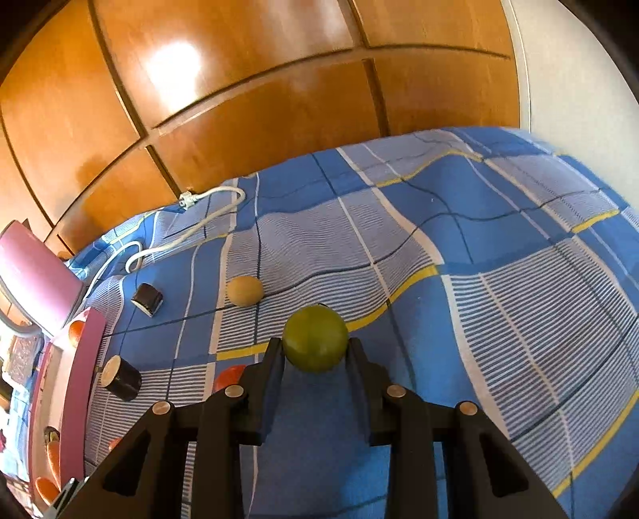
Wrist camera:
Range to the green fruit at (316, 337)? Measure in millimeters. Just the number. 108
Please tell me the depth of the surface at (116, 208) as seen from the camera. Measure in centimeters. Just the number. 37
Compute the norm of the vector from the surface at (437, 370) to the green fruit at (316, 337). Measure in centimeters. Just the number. 7
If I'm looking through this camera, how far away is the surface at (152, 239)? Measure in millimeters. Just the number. 344
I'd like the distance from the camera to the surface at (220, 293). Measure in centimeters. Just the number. 21
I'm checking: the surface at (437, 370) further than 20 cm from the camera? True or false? false
